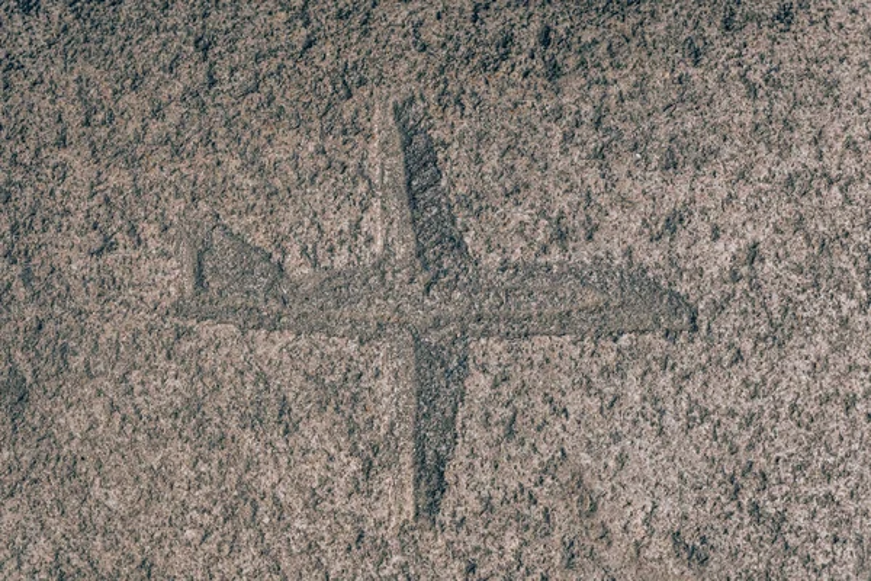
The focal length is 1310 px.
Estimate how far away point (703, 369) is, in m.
0.50
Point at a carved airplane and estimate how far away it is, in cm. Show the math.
Location: (418, 299)
Opposite edges: (187, 265), (693, 326)
Apparent size = sqrt((693 - 187)**2 + (326 - 265)**2) = 510 px
True size ~ 20.0 cm
Distance from the camera = focal length * true size / apparent size = 1310 * 20.0 / 510 = 51.4 cm
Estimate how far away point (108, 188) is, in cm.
52.8
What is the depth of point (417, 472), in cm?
51.1
